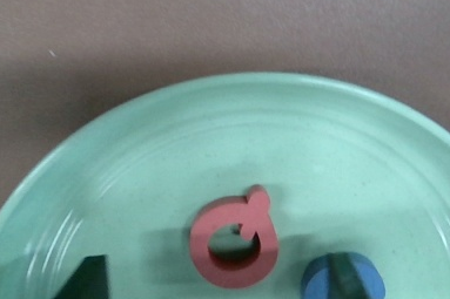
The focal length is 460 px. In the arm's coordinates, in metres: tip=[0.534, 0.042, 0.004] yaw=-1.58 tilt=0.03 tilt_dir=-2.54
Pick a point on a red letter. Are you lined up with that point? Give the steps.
Red letter: pixel (235, 243)
Going straight down, the gripper lands at: (217, 269)
Offset right in the image ≈ 0.007 m
Offset up in the image ≈ 0.007 m
Image right, in the arm's axes = (cos(yaw), sin(yaw)) = (cos(-1.58), sin(-1.58)) = (-0.009, -1.000)
Image up, in the arm's axes = (-sin(yaw), cos(yaw)) = (1.000, -0.009)
Move = offset right · image right + offset up · image up = 0.007 · (-0.009, -1.000) + 0.007 · (1.000, -0.009) = (0.007, -0.007) m
Goal = tip + move = (0.534, 0.042) + (0.007, -0.007) = (0.541, 0.035) m
Distance to move = √(0.007² + (-0.007)²) = 0.010 m
Lined up (within 0.02 m)? 0.010 < 0.02, so yes
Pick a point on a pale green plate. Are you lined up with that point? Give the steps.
Pale green plate: pixel (384, 161)
Going straight down, the gripper lands at: (217, 269)
Offset right in the image ≈ 0.060 m
Offset up in the image ≈ 0.039 m
Image right, in the arm's axes = (cos(yaw), sin(yaw)) = (cos(-1.58), sin(-1.58)) = (-0.009, -1.000)
Image up, in the arm's axes = (-sin(yaw), cos(yaw)) = (1.000, -0.009)
Move = offset right · image right + offset up · image up = 0.060 · (-0.009, -1.000) + 0.039 · (1.000, -0.009) = (0.038, -0.060) m
Goal = tip + move = (0.534, 0.042) + (0.038, -0.060) = (0.572, -0.018) m
Distance to move = √(0.038² + (-0.060)²) = 0.071 m
Lined up (within 0.02 m)? 0.071 ≥ 0.02, so no
